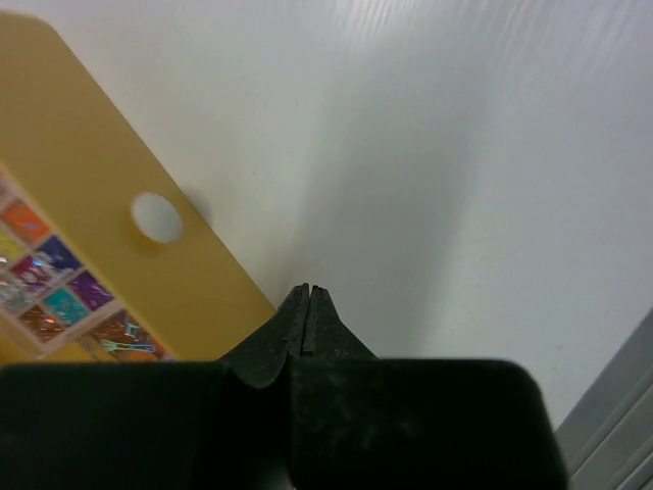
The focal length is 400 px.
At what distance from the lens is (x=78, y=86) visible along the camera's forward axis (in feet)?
0.523

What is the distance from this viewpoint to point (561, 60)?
0.482ft

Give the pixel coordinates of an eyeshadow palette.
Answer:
[49,284]

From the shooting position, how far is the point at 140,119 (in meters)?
0.177

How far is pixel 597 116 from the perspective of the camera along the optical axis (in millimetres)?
153

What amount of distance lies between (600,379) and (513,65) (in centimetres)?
16.4

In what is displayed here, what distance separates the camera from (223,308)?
174 millimetres

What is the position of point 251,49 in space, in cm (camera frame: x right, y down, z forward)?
(-3.2, -7.8, 15.9)

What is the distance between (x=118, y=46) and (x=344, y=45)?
9.4cm

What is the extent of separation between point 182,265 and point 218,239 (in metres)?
0.036

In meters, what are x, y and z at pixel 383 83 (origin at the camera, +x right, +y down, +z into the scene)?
(0.021, -0.064, 0.158)

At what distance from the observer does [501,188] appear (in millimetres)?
170

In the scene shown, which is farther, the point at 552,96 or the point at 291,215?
the point at 291,215

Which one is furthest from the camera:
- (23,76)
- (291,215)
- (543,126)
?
(291,215)

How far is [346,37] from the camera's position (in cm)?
15.3

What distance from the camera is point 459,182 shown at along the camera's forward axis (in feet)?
0.561

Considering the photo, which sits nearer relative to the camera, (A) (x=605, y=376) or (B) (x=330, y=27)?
(B) (x=330, y=27)

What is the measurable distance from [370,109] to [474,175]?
0.052 meters
